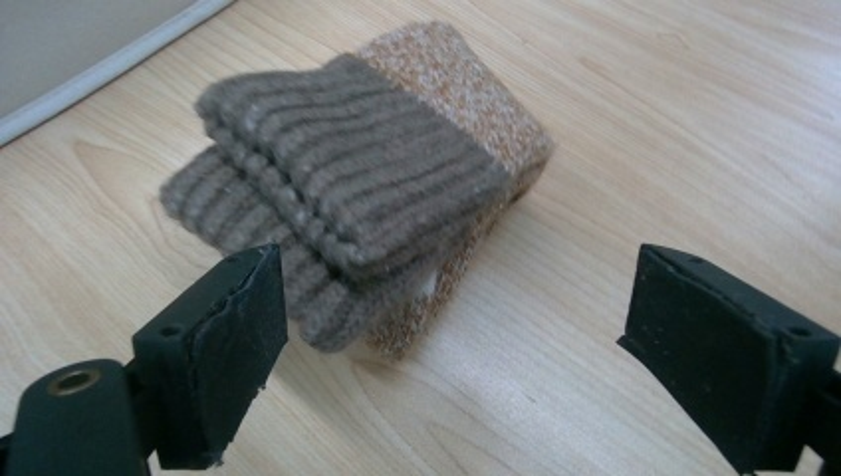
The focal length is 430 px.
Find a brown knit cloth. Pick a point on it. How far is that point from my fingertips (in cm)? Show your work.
Where the fingertips would meet: pixel (453, 262), depth ≈ 11.2 cm
Brown knit cloth: pixel (358, 173), depth ≈ 12.8 cm
Forward = object depth - fingertip depth = 12.8 - 11.2 = 1.6 cm
Right of the fingertips ≈ -2.7 cm
Down from the fingertips ≈ -2.5 cm
Total distance = sqrt(forward^2 + right^2 + down^2) = sqrt(1.6^2 + (-2.7)^2 + (-2.5)^2) = 4.0 cm
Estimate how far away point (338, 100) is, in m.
0.148
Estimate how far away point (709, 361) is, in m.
0.073
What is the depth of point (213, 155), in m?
0.138
